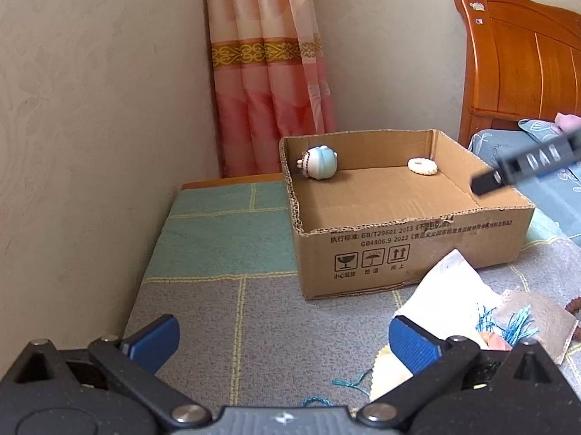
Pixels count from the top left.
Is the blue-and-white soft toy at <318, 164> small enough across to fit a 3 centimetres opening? nope
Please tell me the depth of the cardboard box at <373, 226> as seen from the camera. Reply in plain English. Looking through the camera, the cardboard box at <373, 226> is about 25.1 centimetres away.
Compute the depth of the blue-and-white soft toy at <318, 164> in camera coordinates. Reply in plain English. Seen from the camera, the blue-and-white soft toy at <318, 164> lies at a depth of 43.1 centimetres.
